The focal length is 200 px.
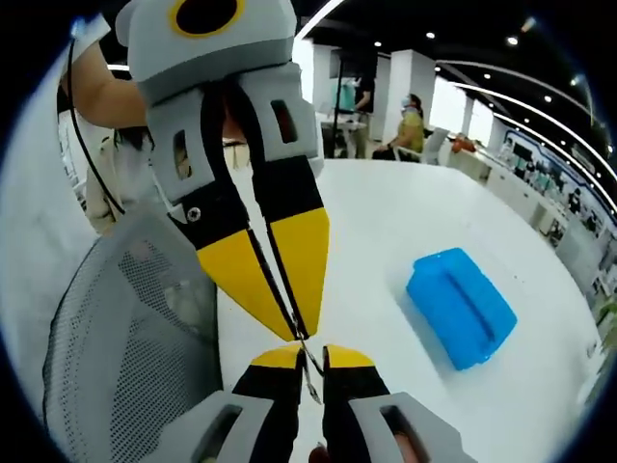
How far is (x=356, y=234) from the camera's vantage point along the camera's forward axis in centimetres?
37.1

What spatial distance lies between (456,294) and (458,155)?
3.011 m

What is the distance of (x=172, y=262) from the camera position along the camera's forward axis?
213 millimetres

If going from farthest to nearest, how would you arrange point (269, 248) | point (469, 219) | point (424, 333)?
point (469, 219), point (269, 248), point (424, 333)

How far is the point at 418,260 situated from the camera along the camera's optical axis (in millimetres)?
251

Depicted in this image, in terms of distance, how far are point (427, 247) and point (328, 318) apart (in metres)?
0.250

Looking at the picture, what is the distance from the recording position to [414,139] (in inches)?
63.15

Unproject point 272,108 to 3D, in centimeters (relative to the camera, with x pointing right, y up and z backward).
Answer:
(-1.5, 5.2, -6.3)

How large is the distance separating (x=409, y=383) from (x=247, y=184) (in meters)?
0.557

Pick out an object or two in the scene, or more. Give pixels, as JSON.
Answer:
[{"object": "tweezers", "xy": [308, 381]}]

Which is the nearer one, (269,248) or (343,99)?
(269,248)

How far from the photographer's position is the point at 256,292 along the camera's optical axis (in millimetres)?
75

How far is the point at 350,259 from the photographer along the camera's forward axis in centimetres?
32.0

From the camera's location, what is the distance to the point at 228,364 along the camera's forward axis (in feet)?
0.611

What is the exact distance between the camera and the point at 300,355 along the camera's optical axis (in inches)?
3.53

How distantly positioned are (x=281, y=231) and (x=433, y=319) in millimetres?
247

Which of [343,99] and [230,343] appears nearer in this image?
[230,343]

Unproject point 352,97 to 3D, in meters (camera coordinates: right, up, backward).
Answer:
(0.350, 1.258, -1.361)
